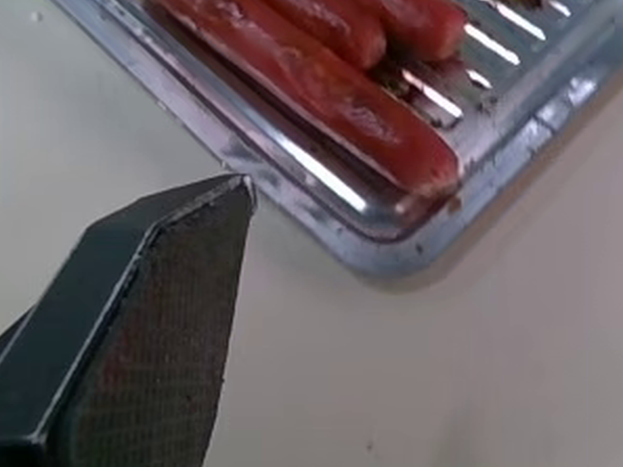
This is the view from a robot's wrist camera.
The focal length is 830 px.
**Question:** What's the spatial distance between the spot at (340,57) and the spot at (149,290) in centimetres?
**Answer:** A string stretched from the spot at (340,57) to the spot at (149,290) would measure 15 cm.

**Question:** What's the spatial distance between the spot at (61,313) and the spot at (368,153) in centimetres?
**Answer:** A string stretched from the spot at (61,313) to the spot at (368,153) would measure 13 cm.

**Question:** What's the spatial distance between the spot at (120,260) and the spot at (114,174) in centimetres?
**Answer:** A string stretched from the spot at (120,260) to the spot at (114,174) would measure 13 cm.

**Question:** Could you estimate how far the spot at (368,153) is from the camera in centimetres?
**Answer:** The camera sees the spot at (368,153) at a depth of 20 cm.

